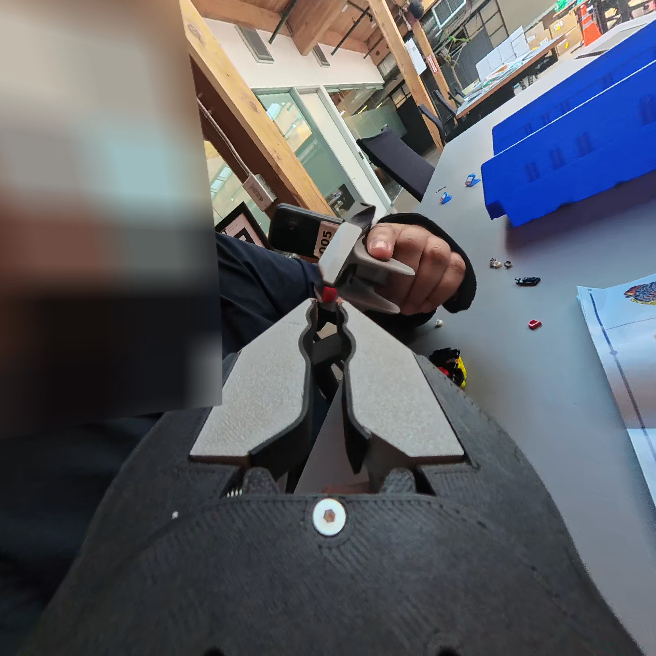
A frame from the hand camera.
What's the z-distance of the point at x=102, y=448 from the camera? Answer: 10.0in.
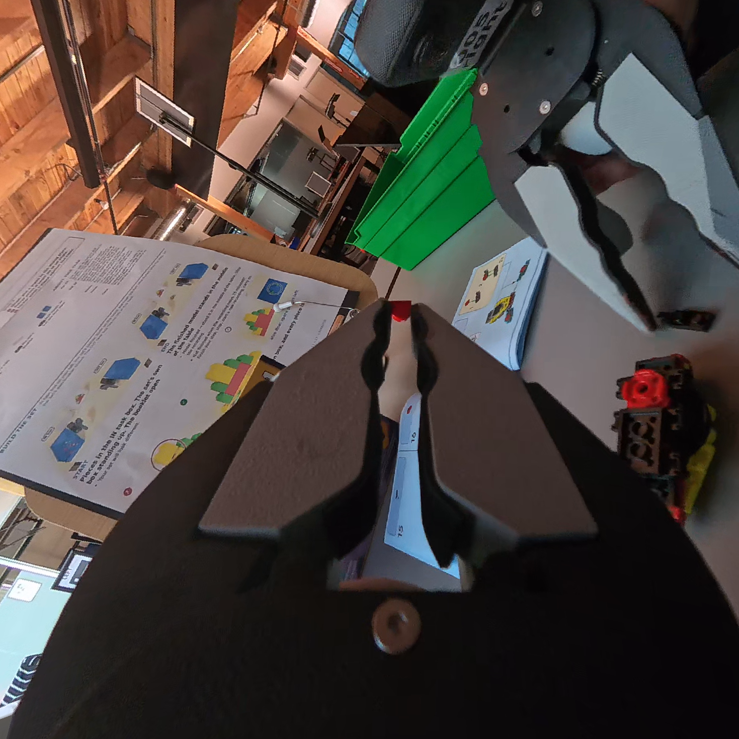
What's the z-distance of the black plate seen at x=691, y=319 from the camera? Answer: 6.4in.
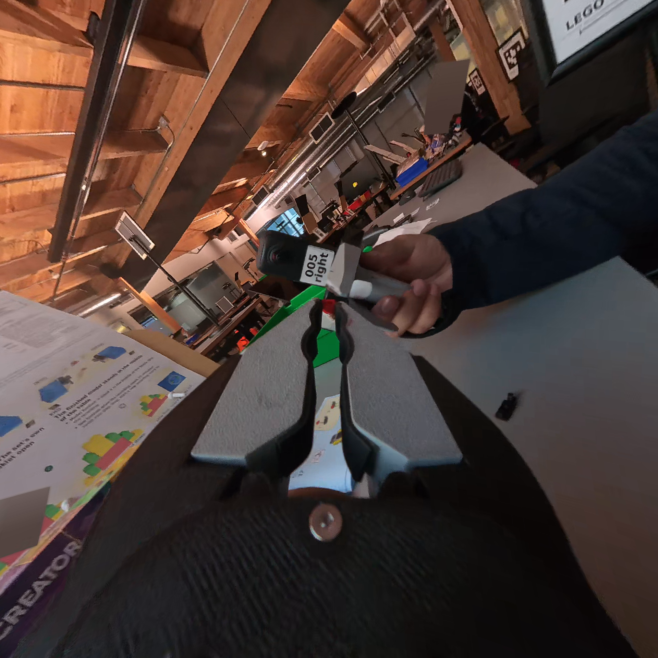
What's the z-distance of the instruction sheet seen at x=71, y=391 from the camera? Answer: 13.7in.
